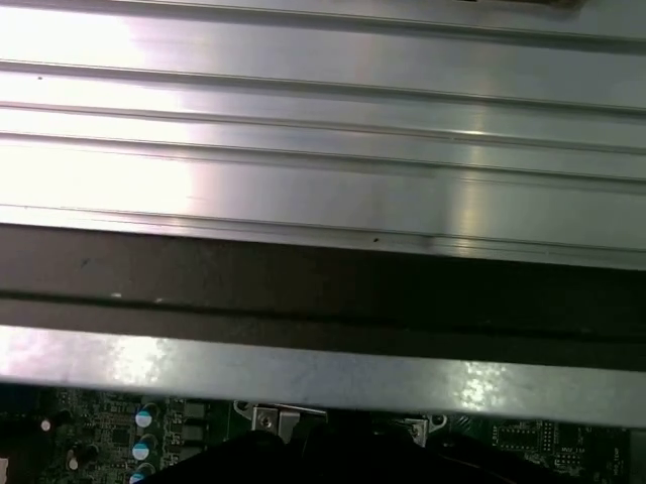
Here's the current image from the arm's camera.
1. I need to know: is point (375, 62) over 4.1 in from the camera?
yep
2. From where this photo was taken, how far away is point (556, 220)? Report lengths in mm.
218 mm
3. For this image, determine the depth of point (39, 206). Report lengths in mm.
212 mm
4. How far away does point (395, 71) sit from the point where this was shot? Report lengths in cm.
21.6 cm
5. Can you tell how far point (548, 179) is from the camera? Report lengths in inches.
8.7 in
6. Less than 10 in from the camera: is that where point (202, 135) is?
yep
